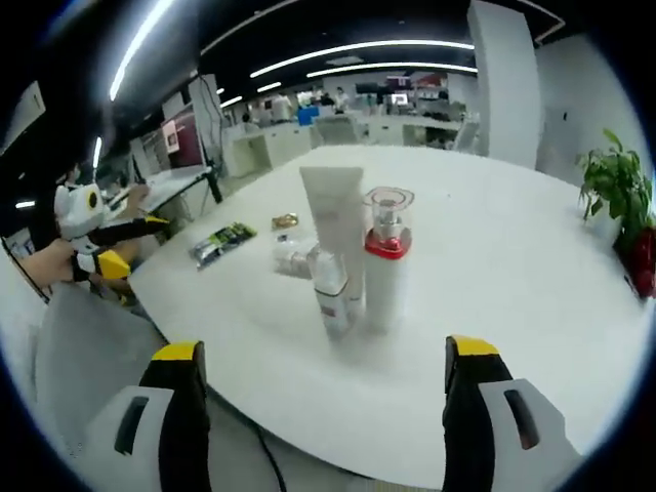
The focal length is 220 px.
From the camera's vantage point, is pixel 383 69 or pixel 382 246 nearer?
pixel 382 246

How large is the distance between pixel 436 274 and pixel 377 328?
0.13 meters

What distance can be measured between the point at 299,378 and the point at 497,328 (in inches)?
10.28

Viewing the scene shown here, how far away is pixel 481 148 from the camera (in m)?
2.06

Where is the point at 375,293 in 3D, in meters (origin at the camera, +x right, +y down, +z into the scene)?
(0.052, 0.047, 0.213)

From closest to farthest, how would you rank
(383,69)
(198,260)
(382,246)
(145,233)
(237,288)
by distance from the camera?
(382,246)
(145,233)
(237,288)
(198,260)
(383,69)

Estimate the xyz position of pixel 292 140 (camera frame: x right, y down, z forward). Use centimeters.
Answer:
(-42.2, -141.1, 262.6)

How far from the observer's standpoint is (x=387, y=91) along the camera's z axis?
13.099 ft

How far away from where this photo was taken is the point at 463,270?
11.77 inches

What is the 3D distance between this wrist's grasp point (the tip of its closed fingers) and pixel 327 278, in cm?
7.4

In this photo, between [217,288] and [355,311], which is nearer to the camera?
[355,311]

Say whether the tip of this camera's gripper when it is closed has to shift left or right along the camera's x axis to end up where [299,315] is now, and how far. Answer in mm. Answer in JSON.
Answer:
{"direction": "left", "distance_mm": 45}

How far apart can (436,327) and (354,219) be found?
176 millimetres

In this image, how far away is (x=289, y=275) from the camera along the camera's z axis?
358 millimetres

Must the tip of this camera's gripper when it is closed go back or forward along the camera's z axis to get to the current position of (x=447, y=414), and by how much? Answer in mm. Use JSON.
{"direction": "back", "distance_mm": 74}

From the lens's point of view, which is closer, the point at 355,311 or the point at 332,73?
the point at 355,311

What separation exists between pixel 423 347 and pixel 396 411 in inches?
3.31

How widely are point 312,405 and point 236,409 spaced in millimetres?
93

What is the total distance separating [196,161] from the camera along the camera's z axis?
60.7cm

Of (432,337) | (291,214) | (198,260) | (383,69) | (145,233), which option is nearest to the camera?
(432,337)

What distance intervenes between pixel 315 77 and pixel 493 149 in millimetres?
4608

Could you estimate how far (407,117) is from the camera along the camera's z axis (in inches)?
101.40

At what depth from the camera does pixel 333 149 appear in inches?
42.29

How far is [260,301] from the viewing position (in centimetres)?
31.8

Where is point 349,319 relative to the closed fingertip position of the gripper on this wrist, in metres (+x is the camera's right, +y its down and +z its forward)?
(0.018, 0.031, 0.121)

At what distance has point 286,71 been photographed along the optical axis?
4.13 metres

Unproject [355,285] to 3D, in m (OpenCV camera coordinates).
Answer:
(0.035, 0.044, 0.246)
